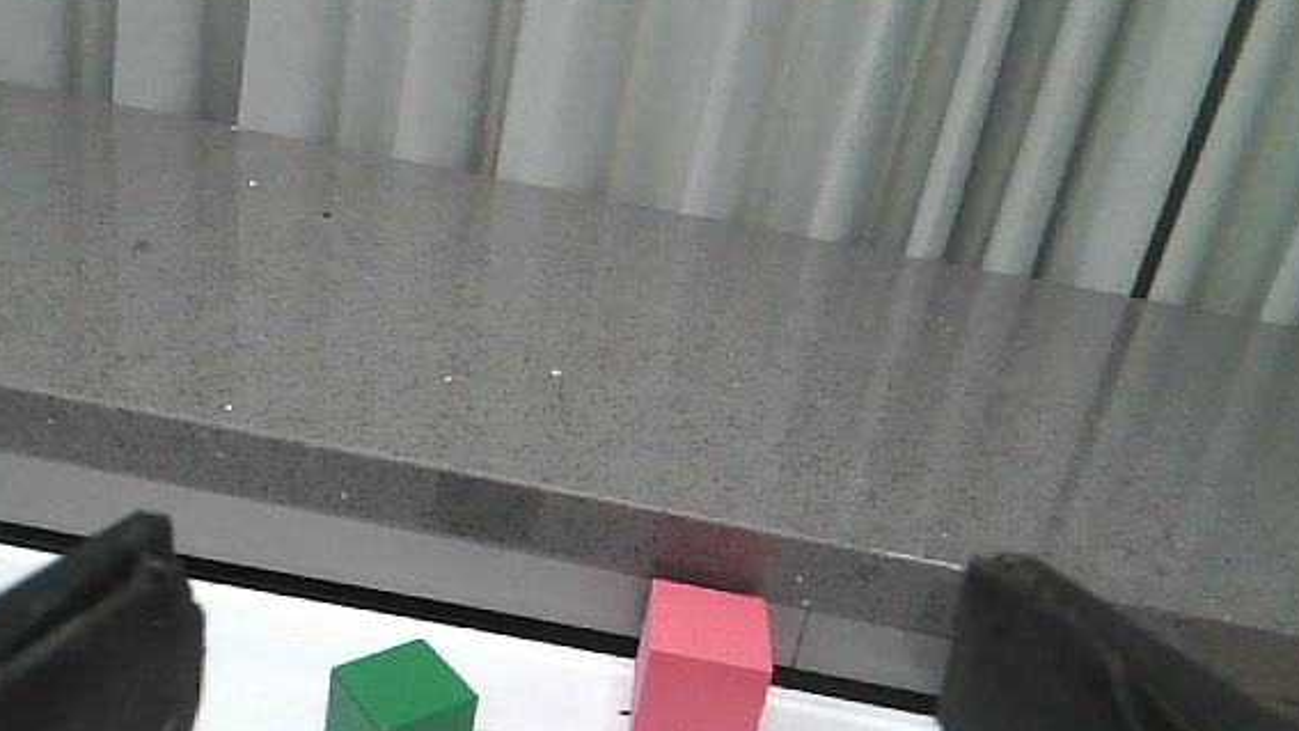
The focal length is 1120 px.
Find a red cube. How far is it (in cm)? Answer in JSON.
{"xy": [702, 677], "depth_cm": 53.0}
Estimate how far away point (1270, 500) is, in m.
0.73
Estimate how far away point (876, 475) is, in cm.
66.5
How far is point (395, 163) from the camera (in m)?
1.16
